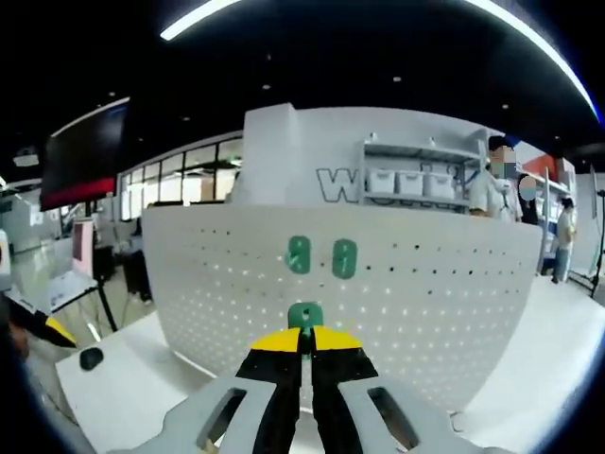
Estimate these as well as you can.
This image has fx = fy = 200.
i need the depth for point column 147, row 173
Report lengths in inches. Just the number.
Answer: 167
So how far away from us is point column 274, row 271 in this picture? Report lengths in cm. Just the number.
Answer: 24
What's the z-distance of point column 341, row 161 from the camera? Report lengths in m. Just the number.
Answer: 2.59
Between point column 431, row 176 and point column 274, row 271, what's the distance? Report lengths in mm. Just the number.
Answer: 2107
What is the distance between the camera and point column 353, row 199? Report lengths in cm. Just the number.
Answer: 262
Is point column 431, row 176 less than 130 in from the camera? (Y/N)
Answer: Y
